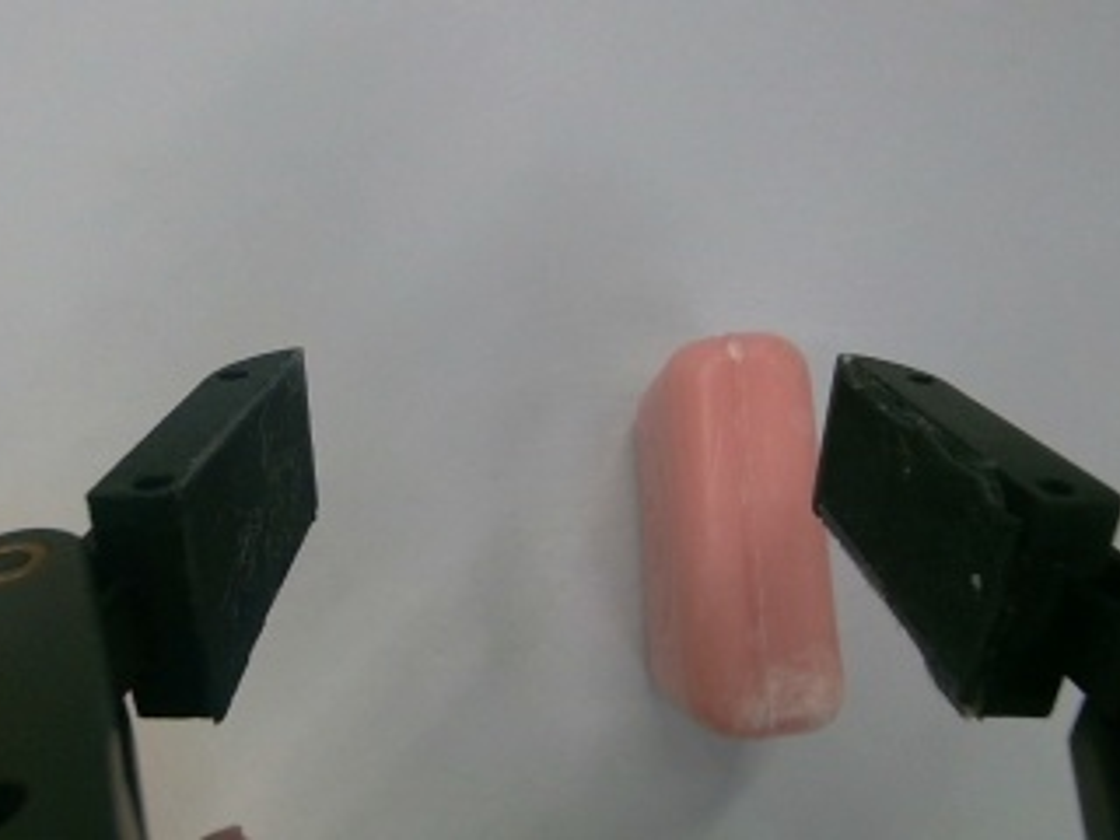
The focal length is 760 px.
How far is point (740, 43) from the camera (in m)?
0.230
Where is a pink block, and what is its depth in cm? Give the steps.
Position in the image: (736, 526)
Edge pixels: (712, 336), (752, 736)
Apparent span = √((752 - 712)² + (736 - 336)²) = 402 px
True span ≈ 7.6 cm
Distance from the camera = focal length · true span / apparent span = 760 · 7.6 / 402 = 14.4 cm
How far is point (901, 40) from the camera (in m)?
0.230
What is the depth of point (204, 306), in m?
0.212
